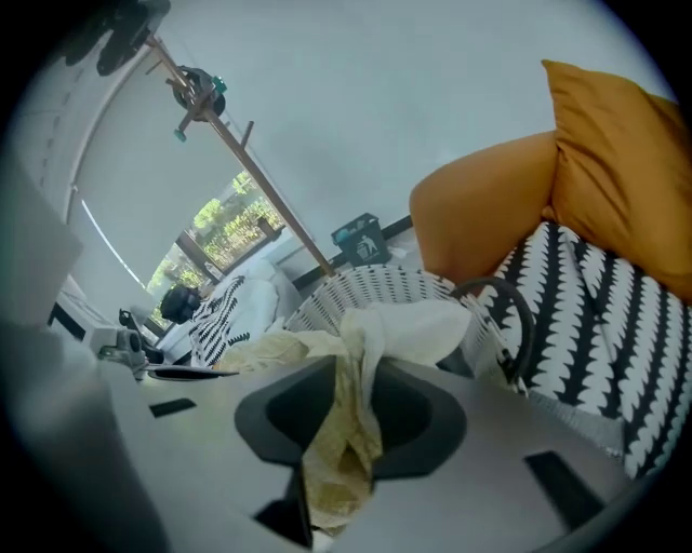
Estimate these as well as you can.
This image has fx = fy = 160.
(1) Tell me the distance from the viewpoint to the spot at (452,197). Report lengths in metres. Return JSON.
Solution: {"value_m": 0.174}
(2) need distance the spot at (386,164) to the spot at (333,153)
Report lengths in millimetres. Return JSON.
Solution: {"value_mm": 310}
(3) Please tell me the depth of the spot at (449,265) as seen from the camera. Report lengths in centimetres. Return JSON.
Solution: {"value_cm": 22.6}
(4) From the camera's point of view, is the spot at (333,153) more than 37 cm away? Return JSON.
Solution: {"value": true}
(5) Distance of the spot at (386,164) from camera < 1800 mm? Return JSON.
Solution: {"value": true}
